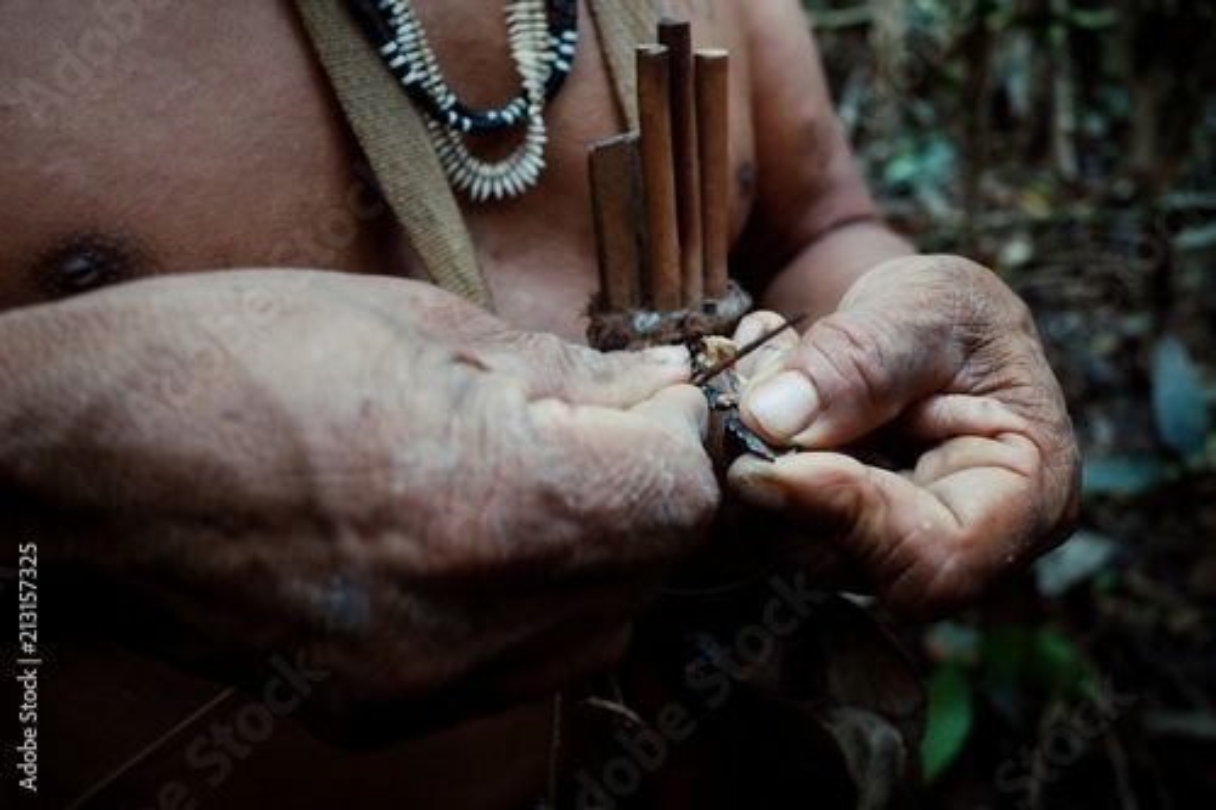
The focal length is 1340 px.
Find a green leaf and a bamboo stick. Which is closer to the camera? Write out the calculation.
Green leaf: pixel (1178, 400), depth ≈ 67.9 cm
Bamboo stick: pixel (684, 154), depth ≈ 42.2 cm
Compare the depths: 42.2 < 67.9
Answer: bamboo stick
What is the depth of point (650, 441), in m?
0.319
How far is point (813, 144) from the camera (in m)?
0.526
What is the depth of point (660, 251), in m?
0.423
